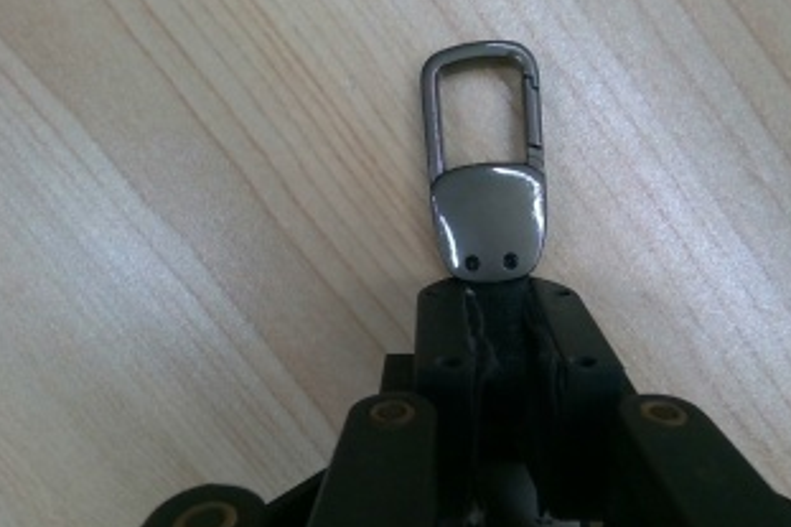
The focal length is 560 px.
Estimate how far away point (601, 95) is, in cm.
10.5
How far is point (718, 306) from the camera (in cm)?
11.0
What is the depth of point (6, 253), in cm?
11.0
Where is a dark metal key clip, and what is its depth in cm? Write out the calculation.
Position in the image: (487, 151)
Opposite edges: (427, 166), (541, 158)
Span in the image = √((541 − 427)² + (166 − 158)²) = 114 px
Actual span ≈ 2.2 cm
Distance from the camera = focal length × actual span / span in the image = 560 × 2.2 / 114 = 10.8 cm
